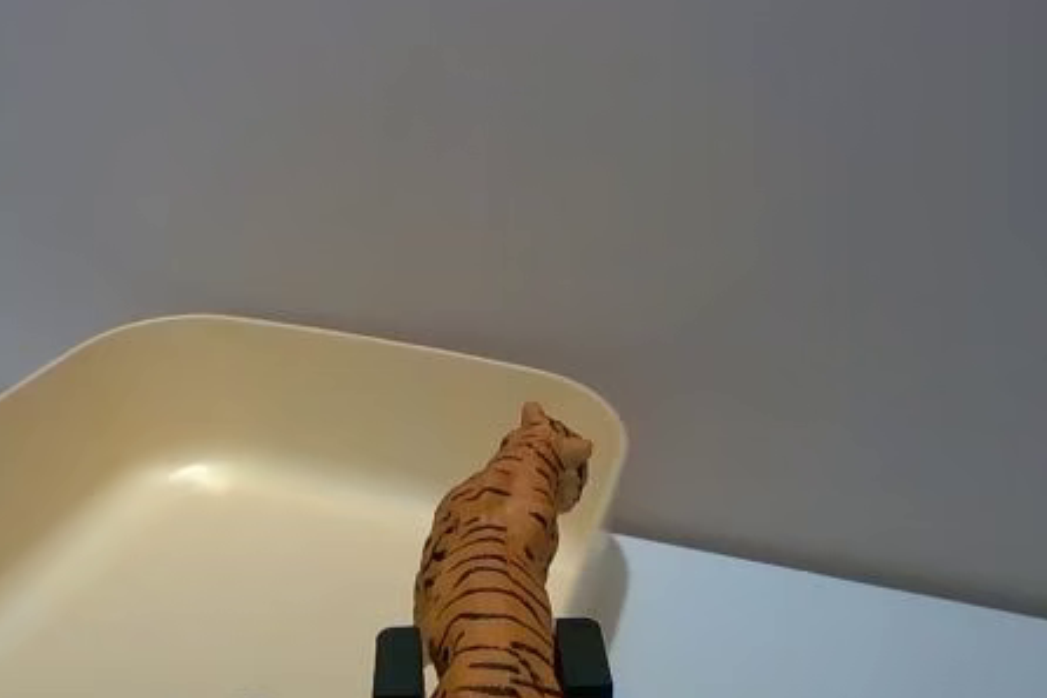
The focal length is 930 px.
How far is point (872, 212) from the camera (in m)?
0.327
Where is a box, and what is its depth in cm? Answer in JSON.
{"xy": [261, 344], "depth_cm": 41.6}
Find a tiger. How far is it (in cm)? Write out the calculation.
Pixel: (494, 602)
Endpoints: (413, 618), (556, 633)
Apparent size = sqrt((556 - 413)^2 + (633 - 618)^2) = 144 px
Actual size: about 2.6 cm
Distance from the camera = focal length * actual size / apparent size = 930 * 2.6 / 144 = 16.8 cm
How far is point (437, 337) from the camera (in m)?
0.405
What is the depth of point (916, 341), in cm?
34.7
